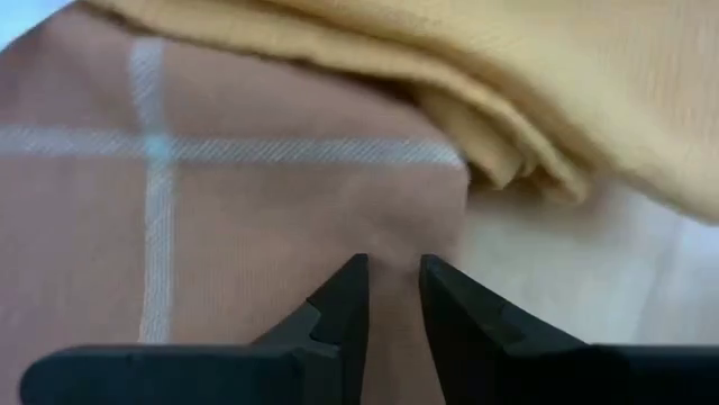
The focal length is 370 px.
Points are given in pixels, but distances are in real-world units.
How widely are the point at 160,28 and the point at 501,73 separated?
0.112 meters

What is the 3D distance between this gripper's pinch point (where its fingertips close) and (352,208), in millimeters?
26

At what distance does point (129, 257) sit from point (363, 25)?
0.105m

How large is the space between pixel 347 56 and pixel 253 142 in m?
0.042

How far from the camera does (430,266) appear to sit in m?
0.096

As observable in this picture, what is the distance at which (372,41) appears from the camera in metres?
0.116

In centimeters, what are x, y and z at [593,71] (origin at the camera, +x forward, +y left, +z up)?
(12.5, -8.0, 4.7)

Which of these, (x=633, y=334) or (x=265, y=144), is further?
(x=633, y=334)

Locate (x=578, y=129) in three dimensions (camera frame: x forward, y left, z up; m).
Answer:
(0.124, -0.074, 0.026)

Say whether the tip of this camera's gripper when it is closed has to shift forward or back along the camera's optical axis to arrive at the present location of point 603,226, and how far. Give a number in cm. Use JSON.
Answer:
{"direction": "forward", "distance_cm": 5.5}

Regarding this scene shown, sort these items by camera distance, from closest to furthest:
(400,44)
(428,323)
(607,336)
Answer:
(428,323), (400,44), (607,336)

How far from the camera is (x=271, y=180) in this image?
12.3 centimetres

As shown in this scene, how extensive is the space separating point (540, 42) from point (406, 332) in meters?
0.106

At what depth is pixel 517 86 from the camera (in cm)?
12.0

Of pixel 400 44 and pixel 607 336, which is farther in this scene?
pixel 607 336

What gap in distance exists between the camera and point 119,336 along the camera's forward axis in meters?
0.112

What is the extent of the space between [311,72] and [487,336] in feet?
0.315

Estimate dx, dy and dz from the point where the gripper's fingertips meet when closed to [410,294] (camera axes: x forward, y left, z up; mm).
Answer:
(9, -5, -10)

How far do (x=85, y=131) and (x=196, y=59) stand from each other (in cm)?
4.2

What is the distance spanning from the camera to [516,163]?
0.137 meters

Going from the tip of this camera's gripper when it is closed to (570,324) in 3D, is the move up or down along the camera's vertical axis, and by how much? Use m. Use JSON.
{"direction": "down", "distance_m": 0.030}

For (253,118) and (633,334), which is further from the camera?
(633,334)

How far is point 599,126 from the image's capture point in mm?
122

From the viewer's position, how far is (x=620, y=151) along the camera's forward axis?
0.407ft

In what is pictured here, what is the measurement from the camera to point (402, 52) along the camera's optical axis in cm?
11.6

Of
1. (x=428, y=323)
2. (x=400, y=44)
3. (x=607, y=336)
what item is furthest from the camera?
(x=607, y=336)

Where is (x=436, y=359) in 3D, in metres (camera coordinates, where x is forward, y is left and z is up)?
(0.089, -0.018, -0.038)
